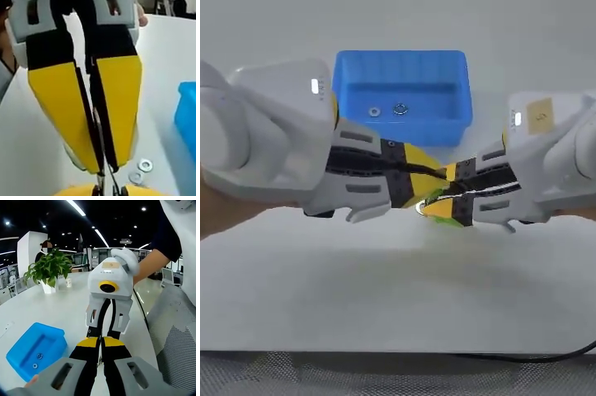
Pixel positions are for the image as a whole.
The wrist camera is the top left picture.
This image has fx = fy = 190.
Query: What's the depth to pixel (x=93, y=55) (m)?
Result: approximately 0.086 m
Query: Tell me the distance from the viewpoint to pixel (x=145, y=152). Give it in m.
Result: approximately 0.190 m
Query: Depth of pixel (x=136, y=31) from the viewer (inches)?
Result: approximately 3.8 in
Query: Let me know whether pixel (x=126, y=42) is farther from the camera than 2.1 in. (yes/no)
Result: yes
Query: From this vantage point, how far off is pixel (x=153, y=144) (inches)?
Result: approximately 7.8 in
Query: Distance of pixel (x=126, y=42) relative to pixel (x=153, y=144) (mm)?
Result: approximately 144 mm
